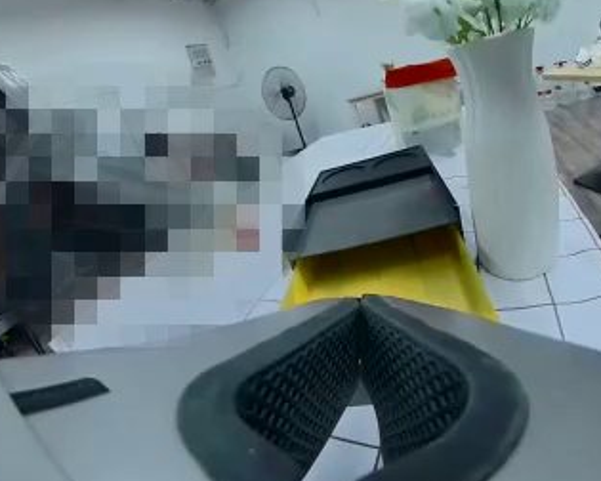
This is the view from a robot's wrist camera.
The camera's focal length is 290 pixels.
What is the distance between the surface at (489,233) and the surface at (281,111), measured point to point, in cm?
389.2
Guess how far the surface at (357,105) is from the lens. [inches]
128.3
